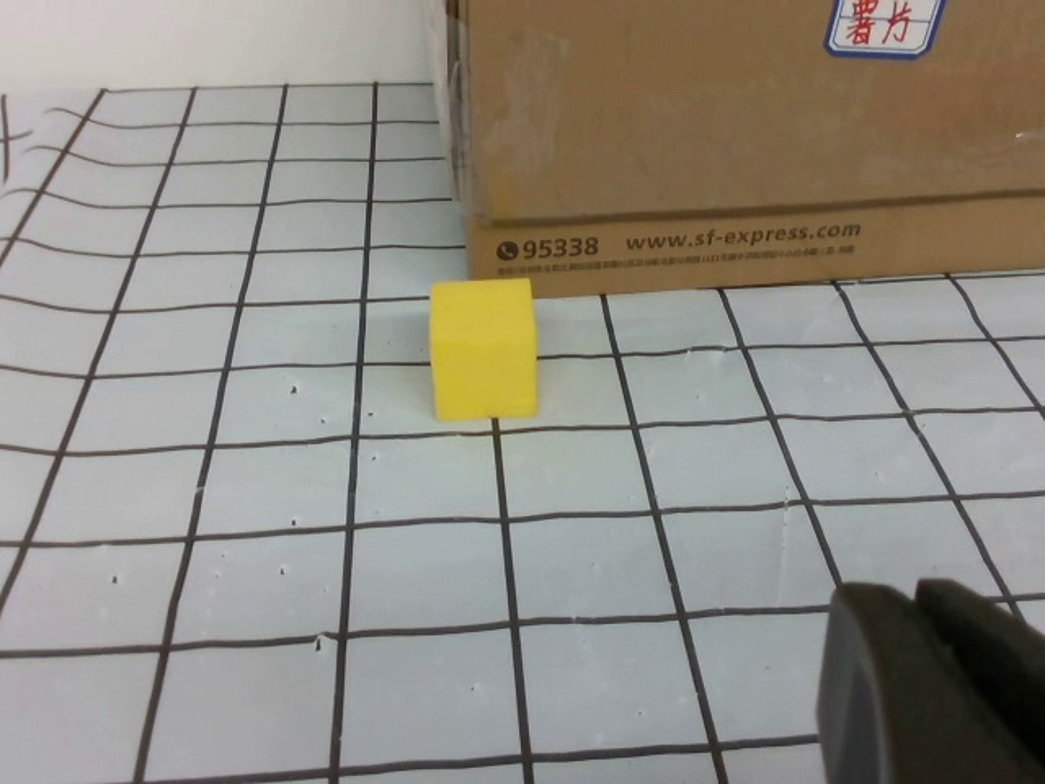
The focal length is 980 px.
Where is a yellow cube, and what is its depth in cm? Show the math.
Position in the image: (484, 325)
Endpoints: (481, 282), (486, 417)
Apparent size = √((486 - 481)² + (417 - 282)²) = 135 px
Actual size ≈ 4.8 cm
Depth = focal length × actual size / apparent size = 980 × 4.8 / 135 = 34.8 cm
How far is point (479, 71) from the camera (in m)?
0.32
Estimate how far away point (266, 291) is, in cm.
40.3
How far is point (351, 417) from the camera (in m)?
0.35
